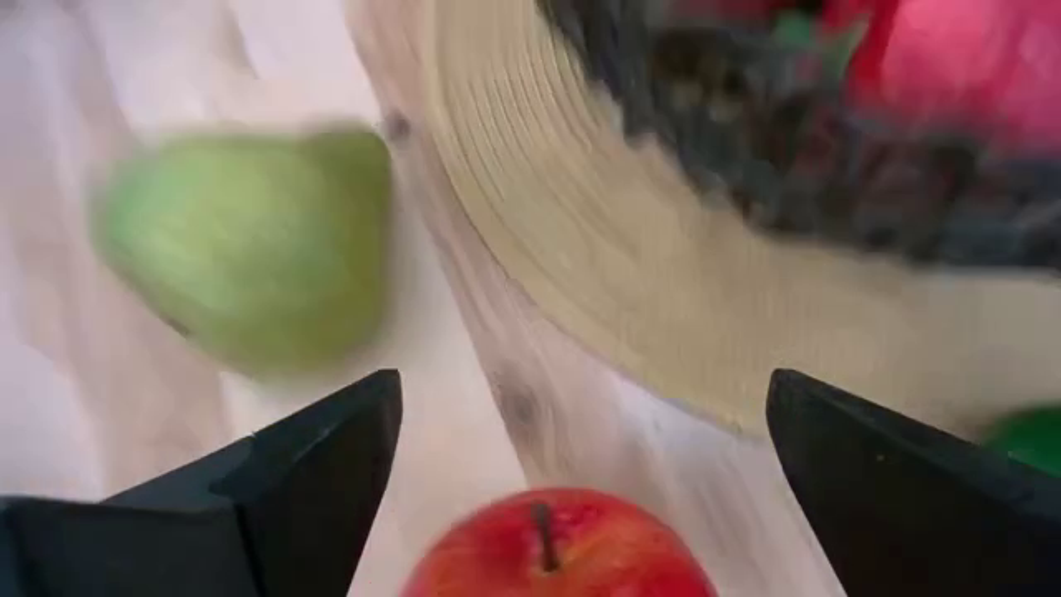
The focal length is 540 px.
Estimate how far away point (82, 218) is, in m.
0.207
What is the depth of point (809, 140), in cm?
9.6
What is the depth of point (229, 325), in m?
0.135
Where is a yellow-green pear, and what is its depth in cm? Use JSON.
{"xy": [241, 216], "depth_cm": 13.0}
